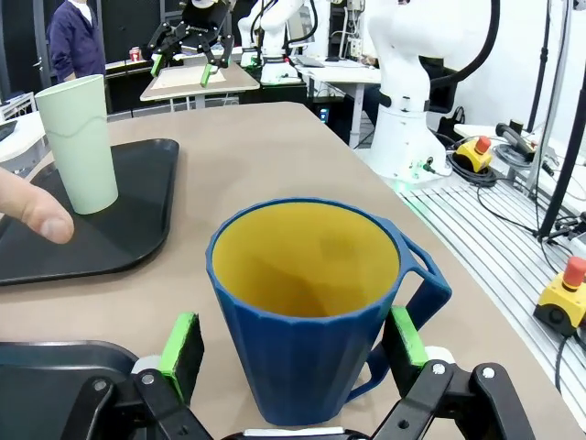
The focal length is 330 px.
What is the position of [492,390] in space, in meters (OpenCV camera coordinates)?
(0.058, 0.048, 0.076)

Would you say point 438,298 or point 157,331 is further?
point 157,331

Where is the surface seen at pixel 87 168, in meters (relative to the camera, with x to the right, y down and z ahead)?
(-0.236, -0.066, 0.328)

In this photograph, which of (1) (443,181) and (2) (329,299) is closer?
(2) (329,299)

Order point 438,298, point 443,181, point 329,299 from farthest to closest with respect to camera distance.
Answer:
point 443,181 → point 329,299 → point 438,298

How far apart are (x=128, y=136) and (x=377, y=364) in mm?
622

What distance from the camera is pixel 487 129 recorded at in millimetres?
1004

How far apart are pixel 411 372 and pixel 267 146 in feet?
1.574

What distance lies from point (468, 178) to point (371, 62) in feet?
6.634

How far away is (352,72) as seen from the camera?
6.058 feet

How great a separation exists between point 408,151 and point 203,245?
53.8 cm

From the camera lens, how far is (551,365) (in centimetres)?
32.2

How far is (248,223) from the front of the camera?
0.151m

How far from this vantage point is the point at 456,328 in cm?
22.9

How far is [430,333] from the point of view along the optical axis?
227 millimetres

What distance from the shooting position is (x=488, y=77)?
2252 mm

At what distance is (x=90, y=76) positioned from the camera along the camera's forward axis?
0.316 meters

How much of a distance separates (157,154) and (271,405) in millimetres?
458

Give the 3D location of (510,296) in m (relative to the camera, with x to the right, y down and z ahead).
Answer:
(0.340, 0.111, 0.434)

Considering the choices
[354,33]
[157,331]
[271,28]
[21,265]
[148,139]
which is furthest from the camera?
[354,33]

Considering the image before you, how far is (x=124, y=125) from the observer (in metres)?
0.667

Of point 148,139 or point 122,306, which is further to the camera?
point 148,139

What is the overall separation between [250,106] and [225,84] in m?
0.981
